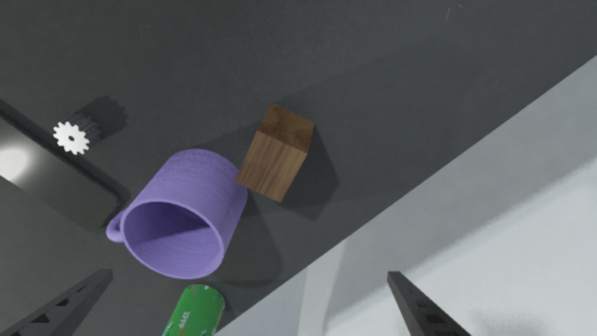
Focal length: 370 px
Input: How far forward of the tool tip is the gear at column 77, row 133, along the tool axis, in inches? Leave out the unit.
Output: 8.6
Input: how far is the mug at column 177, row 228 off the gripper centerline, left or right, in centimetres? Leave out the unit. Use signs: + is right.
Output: -9.5
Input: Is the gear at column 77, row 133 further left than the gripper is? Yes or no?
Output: yes
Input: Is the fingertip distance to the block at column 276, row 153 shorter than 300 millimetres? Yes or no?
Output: yes
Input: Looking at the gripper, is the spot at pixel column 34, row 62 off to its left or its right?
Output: left
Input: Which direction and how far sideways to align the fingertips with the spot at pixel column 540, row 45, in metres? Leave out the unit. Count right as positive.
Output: +0.195
